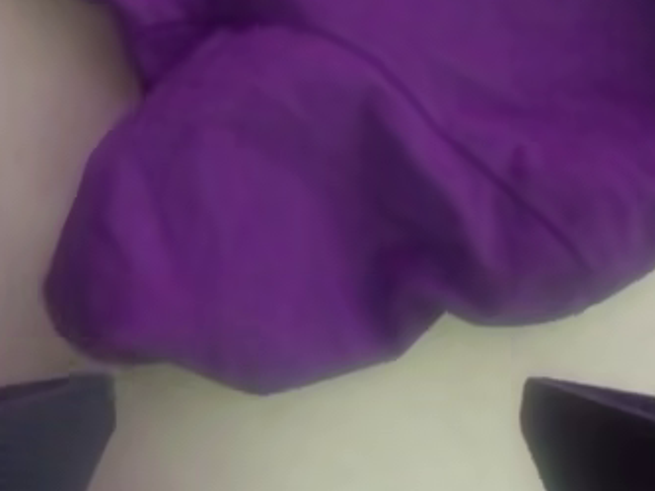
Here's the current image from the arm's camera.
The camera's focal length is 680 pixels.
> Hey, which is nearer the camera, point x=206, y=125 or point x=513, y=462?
point x=206, y=125
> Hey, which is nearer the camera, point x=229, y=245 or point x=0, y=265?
point x=229, y=245
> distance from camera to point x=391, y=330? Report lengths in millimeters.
199 millimetres
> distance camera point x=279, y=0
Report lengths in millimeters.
192 millimetres
